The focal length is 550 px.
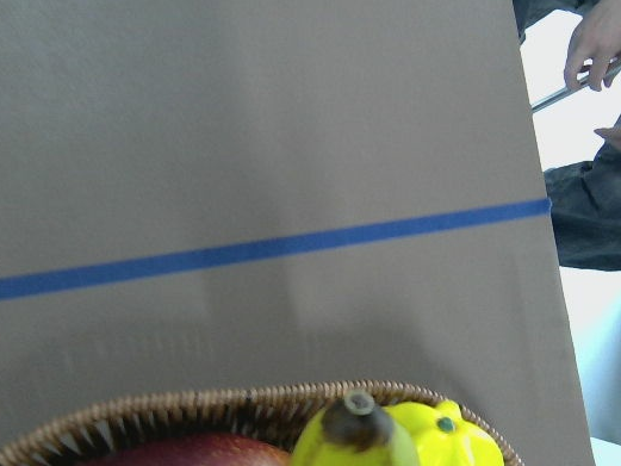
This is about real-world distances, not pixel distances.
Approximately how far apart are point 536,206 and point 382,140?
0.104m

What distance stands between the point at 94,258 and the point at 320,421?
17.0cm

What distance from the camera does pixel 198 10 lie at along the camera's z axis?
27.6 cm

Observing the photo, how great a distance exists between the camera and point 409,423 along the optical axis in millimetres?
223

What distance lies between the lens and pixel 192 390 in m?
0.259

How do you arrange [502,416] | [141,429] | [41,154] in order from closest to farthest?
[141,429], [41,154], [502,416]

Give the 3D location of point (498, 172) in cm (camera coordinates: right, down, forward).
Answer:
(10.9, -3.5, 32.1)

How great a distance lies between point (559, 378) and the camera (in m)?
0.322

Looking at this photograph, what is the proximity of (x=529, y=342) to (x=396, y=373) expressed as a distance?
0.086 meters

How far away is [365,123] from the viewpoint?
29.8 centimetres

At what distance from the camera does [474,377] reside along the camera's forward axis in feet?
1.001

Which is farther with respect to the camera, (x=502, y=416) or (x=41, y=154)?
(x=502, y=416)

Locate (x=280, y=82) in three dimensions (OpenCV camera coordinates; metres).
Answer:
(-0.015, -0.078, 0.286)

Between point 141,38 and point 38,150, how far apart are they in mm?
73

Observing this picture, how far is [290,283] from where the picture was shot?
278 mm

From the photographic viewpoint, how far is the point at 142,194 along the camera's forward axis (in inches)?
10.26

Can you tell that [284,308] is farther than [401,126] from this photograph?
No

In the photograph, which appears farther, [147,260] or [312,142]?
[312,142]

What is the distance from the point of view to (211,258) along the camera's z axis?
268 millimetres

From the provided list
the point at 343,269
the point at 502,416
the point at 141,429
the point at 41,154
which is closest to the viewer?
the point at 141,429

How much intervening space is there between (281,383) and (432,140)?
0.510 feet

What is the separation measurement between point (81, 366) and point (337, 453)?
0.566 feet

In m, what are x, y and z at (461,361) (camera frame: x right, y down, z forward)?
(0.083, 0.071, 0.304)
